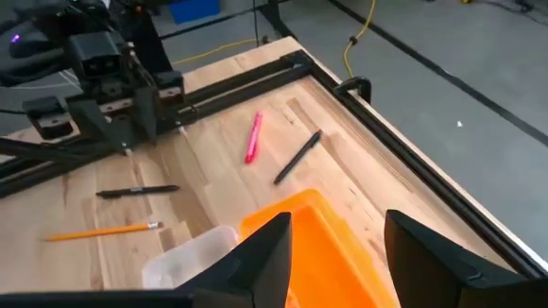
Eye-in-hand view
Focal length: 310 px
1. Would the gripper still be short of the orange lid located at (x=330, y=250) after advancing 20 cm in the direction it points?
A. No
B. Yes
B. Yes
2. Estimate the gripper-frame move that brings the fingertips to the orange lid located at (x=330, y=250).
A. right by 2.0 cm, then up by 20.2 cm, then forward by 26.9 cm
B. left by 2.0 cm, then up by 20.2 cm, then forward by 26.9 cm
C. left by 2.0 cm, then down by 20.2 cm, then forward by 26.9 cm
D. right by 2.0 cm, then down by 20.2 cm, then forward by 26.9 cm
D. right by 2.0 cm, then down by 20.2 cm, then forward by 26.9 cm
